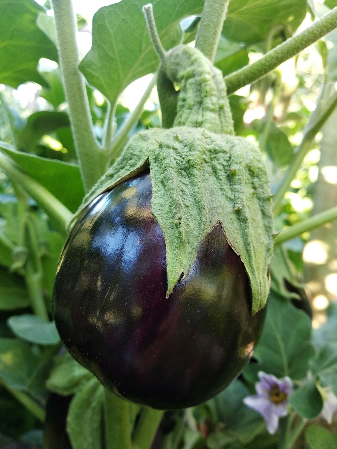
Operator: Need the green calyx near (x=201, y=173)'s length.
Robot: The longest side of the green calyx near (x=201, y=173) is approximately 0.131 m.
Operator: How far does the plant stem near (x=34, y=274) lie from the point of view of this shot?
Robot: The plant stem near (x=34, y=274) sits 0.449 m from the camera.
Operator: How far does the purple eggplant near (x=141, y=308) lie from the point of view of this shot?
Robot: Looking through the camera, the purple eggplant near (x=141, y=308) is about 0.244 m away.
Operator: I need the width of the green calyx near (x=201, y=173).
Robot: A grasp on the green calyx near (x=201, y=173) requires a jaw opening of about 0.091 m.
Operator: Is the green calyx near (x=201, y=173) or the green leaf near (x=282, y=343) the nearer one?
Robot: Between the green calyx near (x=201, y=173) and the green leaf near (x=282, y=343), the lens is nearest to the green calyx.
